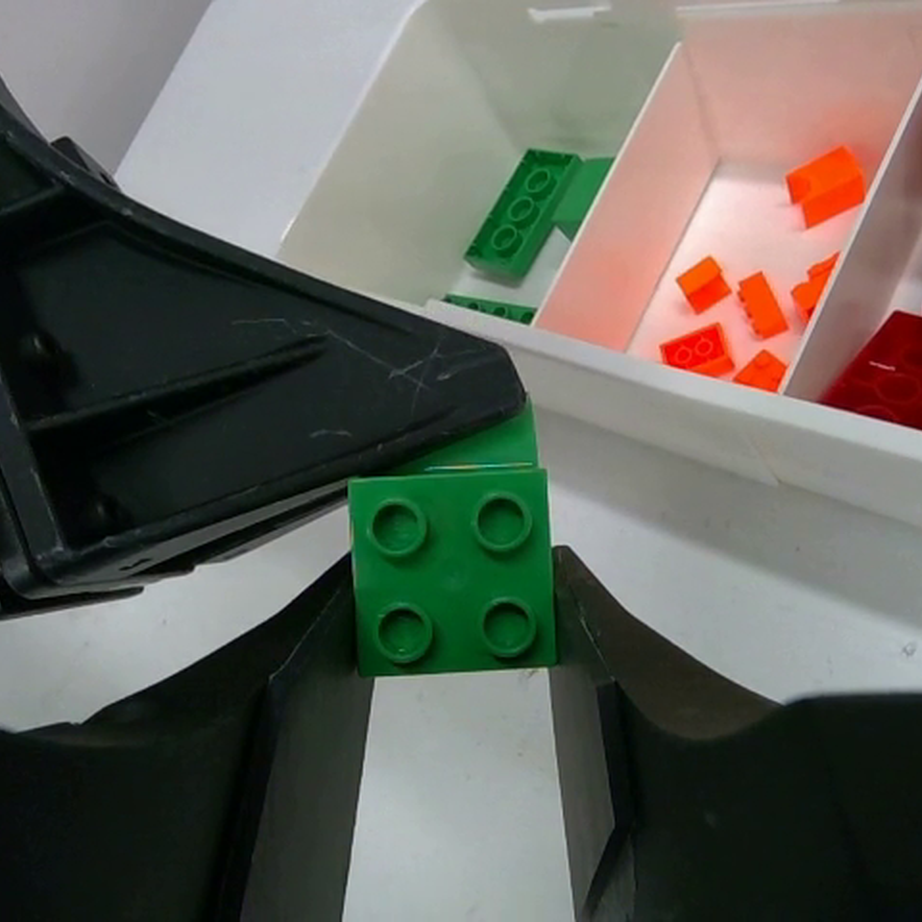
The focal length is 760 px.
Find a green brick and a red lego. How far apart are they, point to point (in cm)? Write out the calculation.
Green brick: at (454, 571), depth: about 12.6 cm
Red lego: at (901, 383), depth: about 22.8 cm
Difference across the image: about 13.8 cm
Depth difference = 22.8 - 12.6 = 10.2 cm
Straight-line distance = sqrt(difference across the image^2 + depth difference^2) = sqrt(13.8^2 + 10.2^2) = 17.2 cm
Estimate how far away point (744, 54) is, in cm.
25.8
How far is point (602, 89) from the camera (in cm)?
31.2
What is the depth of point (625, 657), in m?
0.091
